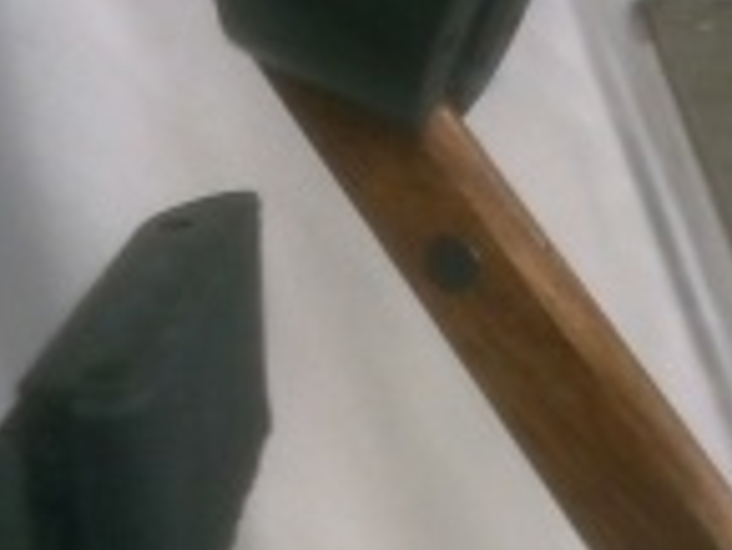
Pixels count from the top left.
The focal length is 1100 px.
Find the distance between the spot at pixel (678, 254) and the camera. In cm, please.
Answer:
24.7 cm
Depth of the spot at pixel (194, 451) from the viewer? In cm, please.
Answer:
7.5 cm
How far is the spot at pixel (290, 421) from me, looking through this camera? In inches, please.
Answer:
6.5 in
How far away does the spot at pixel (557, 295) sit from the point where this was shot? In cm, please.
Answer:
11.2 cm
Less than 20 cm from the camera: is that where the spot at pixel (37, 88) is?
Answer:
Yes
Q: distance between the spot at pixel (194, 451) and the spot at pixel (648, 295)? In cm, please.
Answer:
17.5 cm
